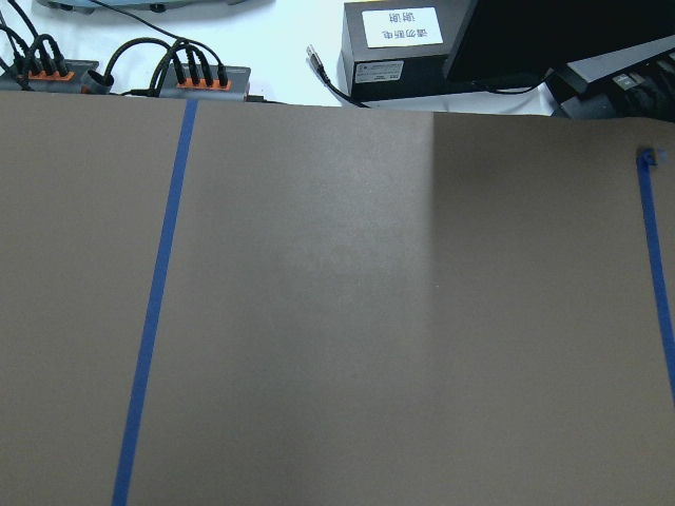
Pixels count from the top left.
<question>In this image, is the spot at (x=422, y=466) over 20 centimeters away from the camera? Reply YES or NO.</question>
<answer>YES.</answer>
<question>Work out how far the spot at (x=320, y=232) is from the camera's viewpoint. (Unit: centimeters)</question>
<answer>40.0 centimeters.</answer>
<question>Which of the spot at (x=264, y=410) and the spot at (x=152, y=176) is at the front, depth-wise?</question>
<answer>The spot at (x=264, y=410).</answer>
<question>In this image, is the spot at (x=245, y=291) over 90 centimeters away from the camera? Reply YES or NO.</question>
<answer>NO.</answer>
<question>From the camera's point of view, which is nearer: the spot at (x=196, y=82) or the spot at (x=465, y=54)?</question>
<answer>The spot at (x=465, y=54).</answer>
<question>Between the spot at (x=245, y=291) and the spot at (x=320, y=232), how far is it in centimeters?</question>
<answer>7.7 centimeters.</answer>
